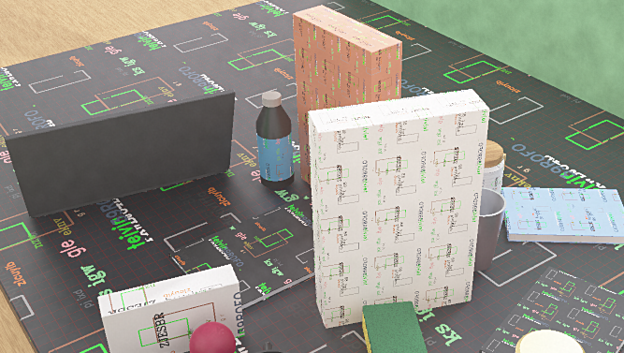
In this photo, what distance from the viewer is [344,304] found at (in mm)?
1021

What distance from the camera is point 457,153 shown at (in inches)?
36.77

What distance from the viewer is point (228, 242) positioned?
1.183 metres

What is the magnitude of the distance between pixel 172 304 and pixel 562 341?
454 mm

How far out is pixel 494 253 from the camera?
3.786ft

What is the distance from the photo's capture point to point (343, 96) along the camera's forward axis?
3.775ft

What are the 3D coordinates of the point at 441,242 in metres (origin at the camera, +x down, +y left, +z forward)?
(0.083, -0.163, 1.001)

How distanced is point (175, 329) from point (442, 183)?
0.372m

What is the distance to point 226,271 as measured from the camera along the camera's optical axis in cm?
100.1

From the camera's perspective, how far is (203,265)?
3.742 feet

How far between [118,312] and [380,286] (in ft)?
1.065

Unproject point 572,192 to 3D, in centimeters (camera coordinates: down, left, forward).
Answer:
(2.5, -41.3, 125.3)

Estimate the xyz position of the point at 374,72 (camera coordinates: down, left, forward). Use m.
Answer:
(-0.140, -0.085, 1.080)

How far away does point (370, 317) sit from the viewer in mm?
999

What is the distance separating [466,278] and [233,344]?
1.038 ft

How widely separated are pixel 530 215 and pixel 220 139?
0.501 m

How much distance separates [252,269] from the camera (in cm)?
112.9

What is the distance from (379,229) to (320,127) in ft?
0.531
